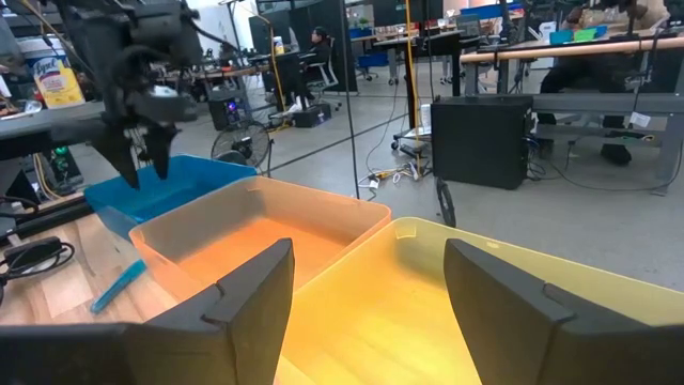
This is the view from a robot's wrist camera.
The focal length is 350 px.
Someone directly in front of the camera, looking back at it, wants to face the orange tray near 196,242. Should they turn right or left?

Right.

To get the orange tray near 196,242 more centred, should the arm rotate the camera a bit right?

No.

